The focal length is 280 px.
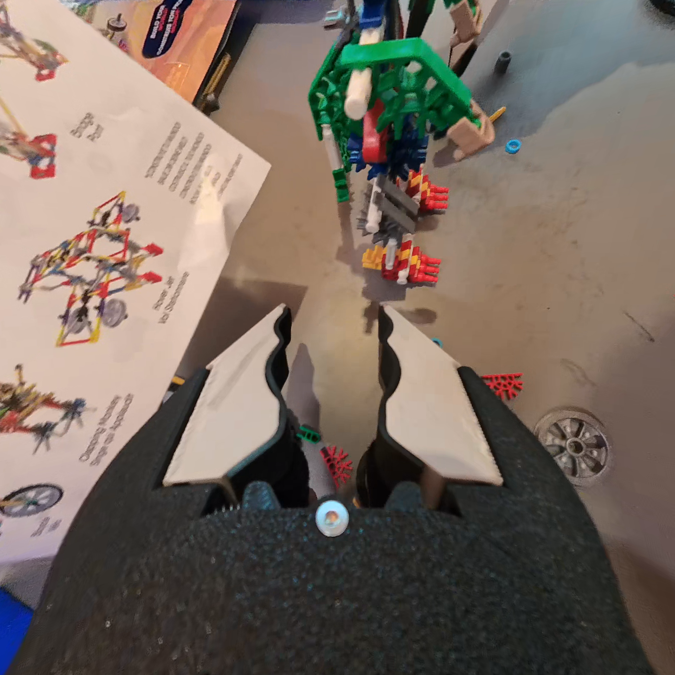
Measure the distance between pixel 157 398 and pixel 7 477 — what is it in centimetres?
4.4

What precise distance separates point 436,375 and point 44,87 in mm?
149

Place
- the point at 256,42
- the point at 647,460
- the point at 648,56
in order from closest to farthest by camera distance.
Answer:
1. the point at 647,460
2. the point at 648,56
3. the point at 256,42

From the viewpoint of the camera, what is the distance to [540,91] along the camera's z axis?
0.214 meters

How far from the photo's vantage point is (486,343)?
0.177 m

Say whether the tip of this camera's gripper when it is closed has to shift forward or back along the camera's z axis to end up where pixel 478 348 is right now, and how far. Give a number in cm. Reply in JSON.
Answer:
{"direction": "forward", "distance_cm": 2.5}

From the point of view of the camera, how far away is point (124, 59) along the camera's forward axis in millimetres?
97

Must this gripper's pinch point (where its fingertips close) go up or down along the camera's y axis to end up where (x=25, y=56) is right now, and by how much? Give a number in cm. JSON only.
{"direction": "up", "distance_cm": 6.7}

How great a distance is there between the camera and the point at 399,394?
0.082 m

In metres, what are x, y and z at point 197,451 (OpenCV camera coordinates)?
(-0.033, 0.027, 0.067)

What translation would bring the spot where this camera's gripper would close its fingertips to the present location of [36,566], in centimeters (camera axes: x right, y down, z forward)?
(-18.5, 15.6, 2.3)

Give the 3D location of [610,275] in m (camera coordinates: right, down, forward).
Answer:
(0.172, -0.039, 0.178)

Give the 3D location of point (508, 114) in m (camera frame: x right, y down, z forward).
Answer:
(0.128, -0.167, 0.213)

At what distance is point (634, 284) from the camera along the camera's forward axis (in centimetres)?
17.6

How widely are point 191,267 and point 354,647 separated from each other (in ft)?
0.373

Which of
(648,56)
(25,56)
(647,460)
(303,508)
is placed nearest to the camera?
(303,508)

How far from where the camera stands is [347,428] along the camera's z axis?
0.175 meters

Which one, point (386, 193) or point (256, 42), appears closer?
point (386, 193)

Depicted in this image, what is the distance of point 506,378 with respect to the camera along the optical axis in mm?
168

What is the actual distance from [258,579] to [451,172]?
0.809 feet

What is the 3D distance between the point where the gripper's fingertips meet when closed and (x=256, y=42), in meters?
0.283

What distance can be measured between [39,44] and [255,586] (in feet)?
0.504

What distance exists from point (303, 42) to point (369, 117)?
24.6cm

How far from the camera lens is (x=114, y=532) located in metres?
0.053

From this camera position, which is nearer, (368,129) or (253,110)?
(368,129)

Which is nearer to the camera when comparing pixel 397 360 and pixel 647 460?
pixel 397 360

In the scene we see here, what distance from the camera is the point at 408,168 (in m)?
0.145
